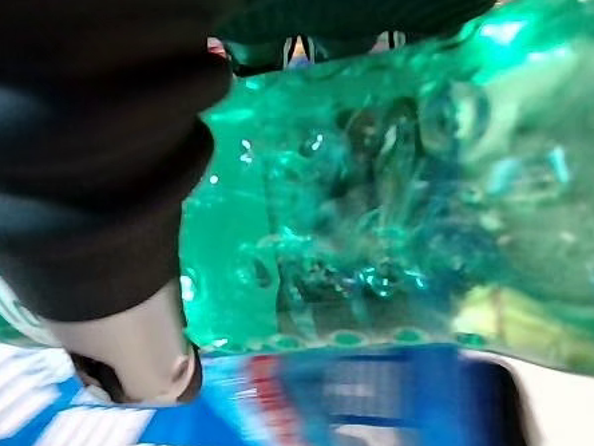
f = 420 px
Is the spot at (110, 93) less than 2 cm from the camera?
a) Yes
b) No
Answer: b)
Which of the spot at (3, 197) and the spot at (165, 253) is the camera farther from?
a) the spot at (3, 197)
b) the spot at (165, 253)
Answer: b)
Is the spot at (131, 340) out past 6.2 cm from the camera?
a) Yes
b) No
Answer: a)
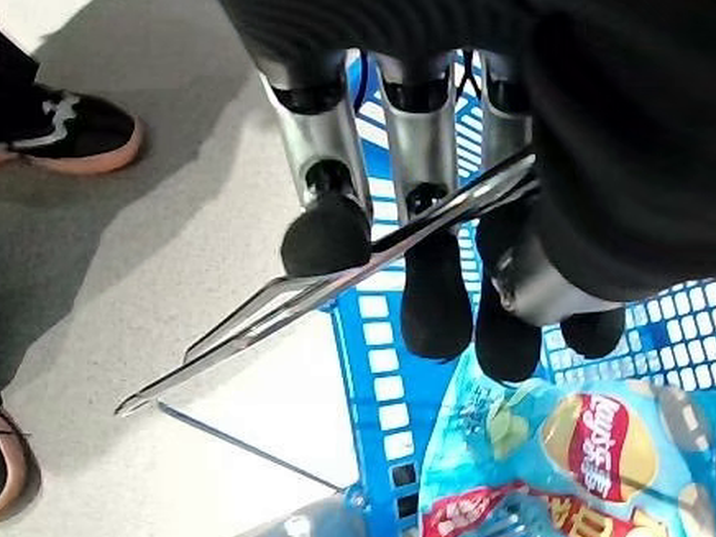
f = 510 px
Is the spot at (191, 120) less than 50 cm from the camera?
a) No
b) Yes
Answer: a)
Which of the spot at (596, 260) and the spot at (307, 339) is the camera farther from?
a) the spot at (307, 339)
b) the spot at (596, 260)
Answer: a)
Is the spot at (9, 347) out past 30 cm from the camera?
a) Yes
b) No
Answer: a)
